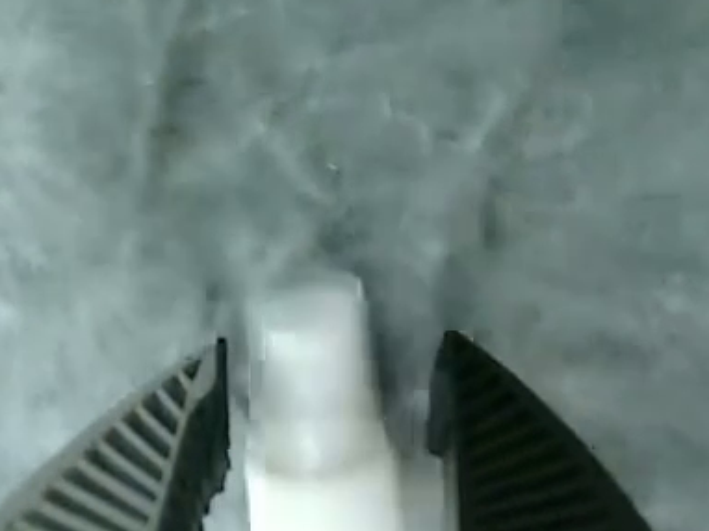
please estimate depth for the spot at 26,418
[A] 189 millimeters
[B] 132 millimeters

B

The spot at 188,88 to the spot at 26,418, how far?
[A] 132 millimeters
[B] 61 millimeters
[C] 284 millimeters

B

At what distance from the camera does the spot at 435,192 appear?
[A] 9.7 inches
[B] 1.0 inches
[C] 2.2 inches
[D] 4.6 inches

D

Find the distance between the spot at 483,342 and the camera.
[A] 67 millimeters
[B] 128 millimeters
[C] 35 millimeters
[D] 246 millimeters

B

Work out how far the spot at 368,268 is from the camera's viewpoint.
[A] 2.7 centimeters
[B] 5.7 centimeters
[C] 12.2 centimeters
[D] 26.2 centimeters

C

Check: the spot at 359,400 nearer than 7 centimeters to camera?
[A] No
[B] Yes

A

